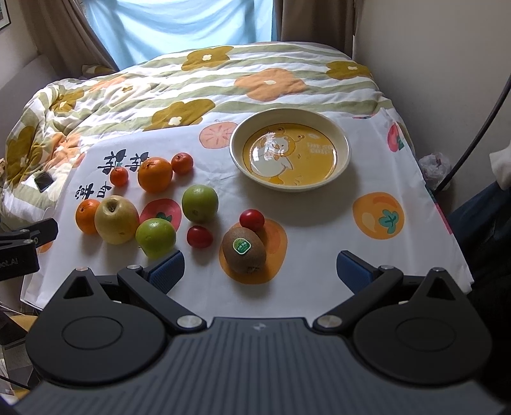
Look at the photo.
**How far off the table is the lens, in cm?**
The camera is at 29.6 centimetres.

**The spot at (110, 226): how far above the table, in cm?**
Its height is 4.8 centimetres.

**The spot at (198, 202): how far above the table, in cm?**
It's 4.1 centimetres up.

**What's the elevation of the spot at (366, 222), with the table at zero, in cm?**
It's 0.0 centimetres up.

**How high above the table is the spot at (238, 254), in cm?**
It's 3.6 centimetres up.

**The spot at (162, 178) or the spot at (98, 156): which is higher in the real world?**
The spot at (162, 178) is higher.

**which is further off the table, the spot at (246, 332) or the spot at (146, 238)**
It's the spot at (246, 332).

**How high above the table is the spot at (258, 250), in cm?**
Its height is 3.3 centimetres.

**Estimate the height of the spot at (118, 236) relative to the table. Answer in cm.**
Its height is 3.2 centimetres.

